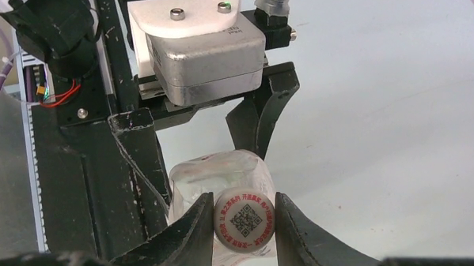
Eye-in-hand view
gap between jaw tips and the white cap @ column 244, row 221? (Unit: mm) The gap is 15 millimeters.
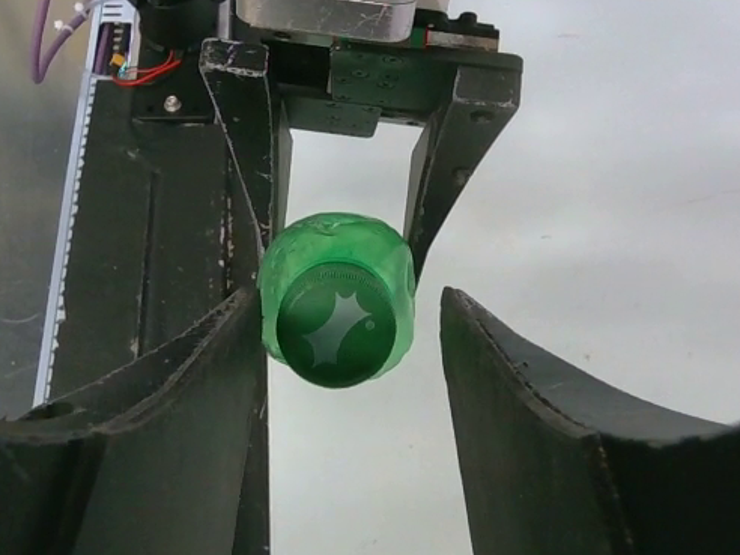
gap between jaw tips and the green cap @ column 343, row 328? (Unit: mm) The gap is 8 millimeters.
